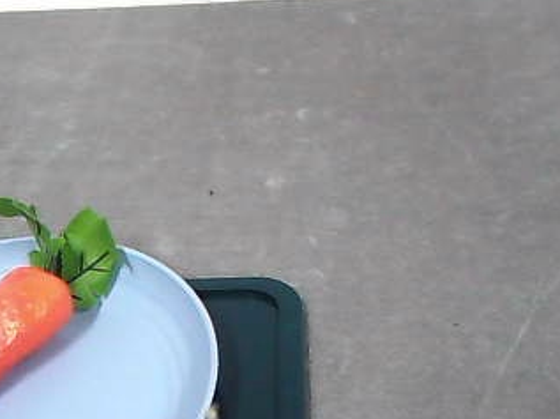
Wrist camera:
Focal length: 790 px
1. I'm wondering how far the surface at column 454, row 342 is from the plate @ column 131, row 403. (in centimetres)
15.9 cm
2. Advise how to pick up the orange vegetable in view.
Grip it gently around its thick orange body rather than by the leaves.
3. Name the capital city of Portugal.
Lisbon
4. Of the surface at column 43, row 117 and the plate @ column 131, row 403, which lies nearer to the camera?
the plate @ column 131, row 403
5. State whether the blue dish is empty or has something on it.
It has something on it
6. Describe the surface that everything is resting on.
A scuffed grey surface
